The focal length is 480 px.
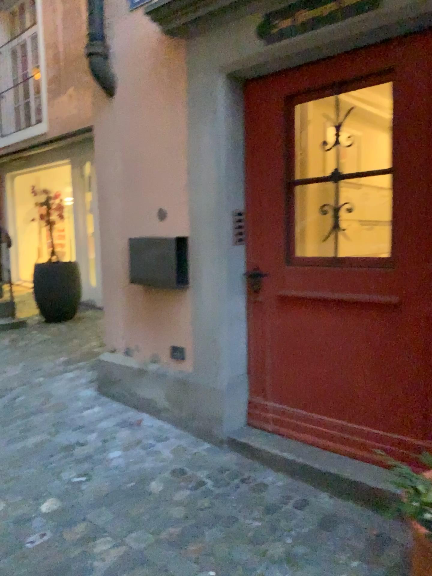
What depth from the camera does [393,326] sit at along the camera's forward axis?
2131 millimetres

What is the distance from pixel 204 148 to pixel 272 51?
0.57 metres

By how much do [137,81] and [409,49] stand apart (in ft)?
5.11

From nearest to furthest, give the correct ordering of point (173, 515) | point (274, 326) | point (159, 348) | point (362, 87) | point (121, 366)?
point (173, 515), point (362, 87), point (274, 326), point (159, 348), point (121, 366)

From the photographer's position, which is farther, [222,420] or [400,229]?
[222,420]

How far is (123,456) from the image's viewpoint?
2.45 metres

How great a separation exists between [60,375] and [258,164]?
85.5 inches

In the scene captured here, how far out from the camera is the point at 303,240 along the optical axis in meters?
3.74

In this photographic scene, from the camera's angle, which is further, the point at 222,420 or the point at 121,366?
the point at 121,366

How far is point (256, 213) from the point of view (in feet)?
8.54

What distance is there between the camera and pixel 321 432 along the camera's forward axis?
2.41m

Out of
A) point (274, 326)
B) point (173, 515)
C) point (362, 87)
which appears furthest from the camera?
point (274, 326)

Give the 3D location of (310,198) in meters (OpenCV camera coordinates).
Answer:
(0.75, -0.66, 3.76)

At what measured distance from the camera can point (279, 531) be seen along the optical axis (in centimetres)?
191

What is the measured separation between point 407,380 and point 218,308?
0.99 meters

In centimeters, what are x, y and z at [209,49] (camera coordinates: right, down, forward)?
(-3, -120, 247)

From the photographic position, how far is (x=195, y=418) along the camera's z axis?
2.71m

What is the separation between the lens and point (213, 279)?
2.57m

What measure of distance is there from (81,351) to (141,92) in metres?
2.29

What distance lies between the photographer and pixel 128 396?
121 inches

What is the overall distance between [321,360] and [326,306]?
0.90 ft

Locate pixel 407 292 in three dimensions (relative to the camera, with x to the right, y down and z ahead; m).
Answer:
(0.83, 0.05, 2.08)
